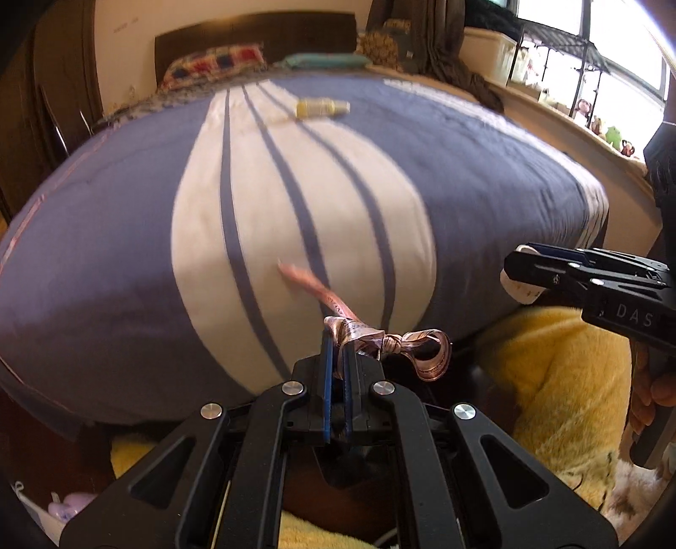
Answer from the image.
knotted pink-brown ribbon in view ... yes
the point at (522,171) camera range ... 28.7 centimeters
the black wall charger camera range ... not visible
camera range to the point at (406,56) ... 122.3 centimeters
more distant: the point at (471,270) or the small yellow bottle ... the small yellow bottle
